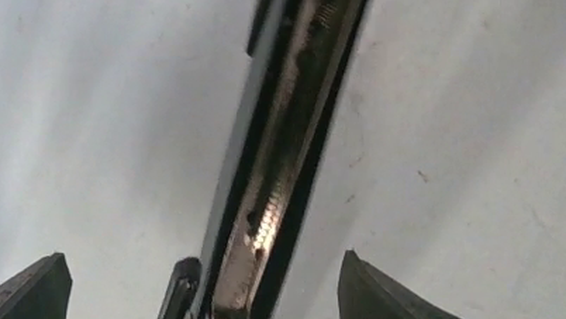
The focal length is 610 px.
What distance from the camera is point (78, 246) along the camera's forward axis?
407mm

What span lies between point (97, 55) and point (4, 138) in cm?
11.8

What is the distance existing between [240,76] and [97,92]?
0.126 metres

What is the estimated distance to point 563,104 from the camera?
0.273 meters

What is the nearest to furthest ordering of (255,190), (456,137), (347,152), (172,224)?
(255,190), (456,137), (347,152), (172,224)

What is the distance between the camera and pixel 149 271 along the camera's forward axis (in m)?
0.368

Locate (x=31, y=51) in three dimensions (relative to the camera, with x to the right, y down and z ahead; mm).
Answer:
(-209, -91, 490)

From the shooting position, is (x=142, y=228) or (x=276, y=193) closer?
(x=276, y=193)

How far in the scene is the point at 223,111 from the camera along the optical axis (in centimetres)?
36.8

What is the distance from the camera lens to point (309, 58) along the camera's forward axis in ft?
0.500

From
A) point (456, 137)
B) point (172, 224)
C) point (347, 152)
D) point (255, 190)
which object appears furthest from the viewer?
point (172, 224)

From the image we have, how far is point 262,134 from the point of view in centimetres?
15.8

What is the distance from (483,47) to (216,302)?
7.49 inches

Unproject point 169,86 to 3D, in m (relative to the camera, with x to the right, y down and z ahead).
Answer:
(-0.075, -0.048, 0.396)

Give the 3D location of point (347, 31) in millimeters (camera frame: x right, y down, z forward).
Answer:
(15, -31, 152)

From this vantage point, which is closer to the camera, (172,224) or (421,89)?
(421,89)

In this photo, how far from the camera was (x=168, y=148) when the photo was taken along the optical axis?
38.5 centimetres

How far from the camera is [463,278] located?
0.275 m

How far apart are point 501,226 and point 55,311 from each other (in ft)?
0.672

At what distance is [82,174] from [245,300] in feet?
0.924

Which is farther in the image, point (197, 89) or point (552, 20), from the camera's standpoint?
point (197, 89)

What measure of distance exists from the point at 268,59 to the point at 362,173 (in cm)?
16.8

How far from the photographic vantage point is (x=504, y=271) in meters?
0.268
